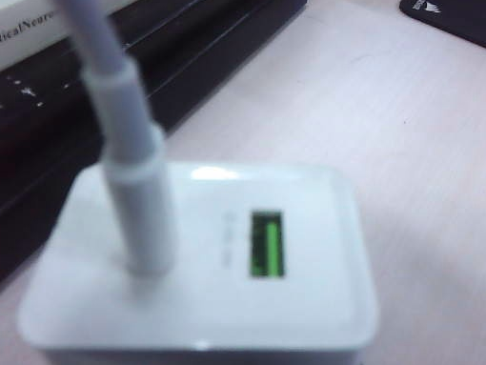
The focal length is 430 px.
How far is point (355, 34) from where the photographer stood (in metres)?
0.294

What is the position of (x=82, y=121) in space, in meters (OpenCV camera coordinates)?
(-0.064, -0.025, 0.178)

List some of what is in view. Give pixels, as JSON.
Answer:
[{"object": "charger", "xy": [202, 273]}]

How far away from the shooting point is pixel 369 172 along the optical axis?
0.215 metres

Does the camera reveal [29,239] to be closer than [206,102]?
Yes

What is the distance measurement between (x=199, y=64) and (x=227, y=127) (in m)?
0.034

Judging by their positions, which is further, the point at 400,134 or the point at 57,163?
the point at 400,134

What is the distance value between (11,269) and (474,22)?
0.342 metres

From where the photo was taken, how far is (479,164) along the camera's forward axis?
229 mm

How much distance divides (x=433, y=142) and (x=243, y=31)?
0.124m

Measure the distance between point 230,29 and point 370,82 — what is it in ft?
0.301

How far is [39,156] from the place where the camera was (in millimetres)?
165

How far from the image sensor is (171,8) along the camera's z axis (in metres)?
0.201

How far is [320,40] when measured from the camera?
0.284 meters

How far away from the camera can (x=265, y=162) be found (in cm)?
21.1

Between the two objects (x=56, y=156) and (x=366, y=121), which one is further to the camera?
(x=366, y=121)

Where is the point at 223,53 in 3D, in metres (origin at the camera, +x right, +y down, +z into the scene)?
(-0.011, -0.070, 0.236)

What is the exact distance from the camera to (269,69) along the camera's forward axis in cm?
25.8
